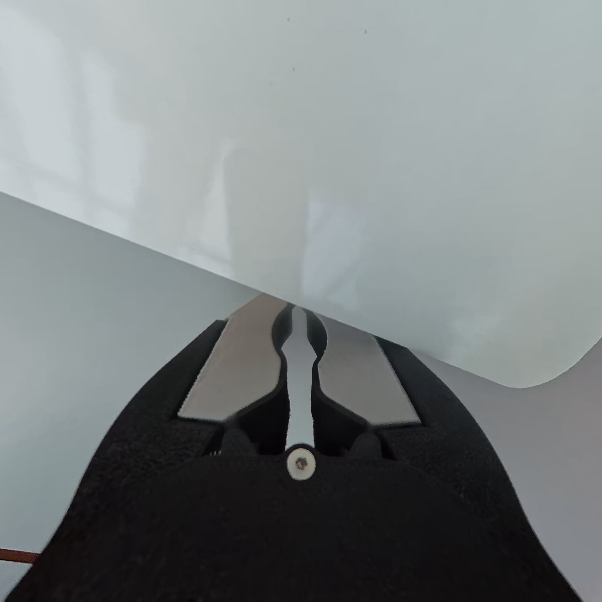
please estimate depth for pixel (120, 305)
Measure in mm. 149 mm
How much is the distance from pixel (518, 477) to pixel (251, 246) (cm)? 36.2 cm
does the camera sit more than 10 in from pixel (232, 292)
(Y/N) N
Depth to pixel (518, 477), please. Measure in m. 0.260 m
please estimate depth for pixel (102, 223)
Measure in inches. 2.7 in
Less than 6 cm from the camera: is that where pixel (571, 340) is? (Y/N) N
